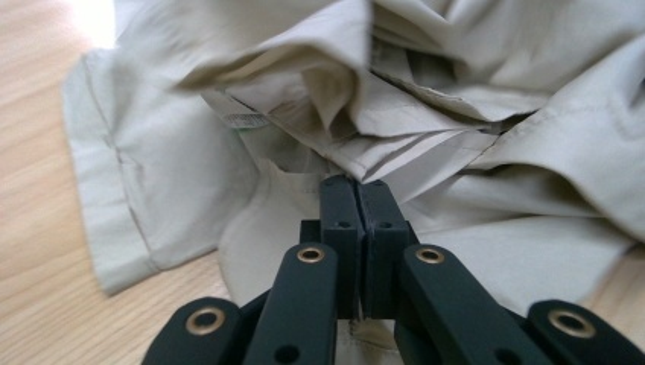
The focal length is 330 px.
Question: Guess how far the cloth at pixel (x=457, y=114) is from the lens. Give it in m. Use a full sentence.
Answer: Relative to the camera, the cloth at pixel (x=457, y=114) sits at a depth of 0.149 m.

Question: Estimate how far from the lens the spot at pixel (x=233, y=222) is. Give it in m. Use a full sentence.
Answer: The spot at pixel (x=233, y=222) lies at roughly 0.130 m from the camera.

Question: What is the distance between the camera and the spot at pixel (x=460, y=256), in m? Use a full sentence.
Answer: In camera coordinates, the spot at pixel (x=460, y=256) has a depth of 0.115 m.

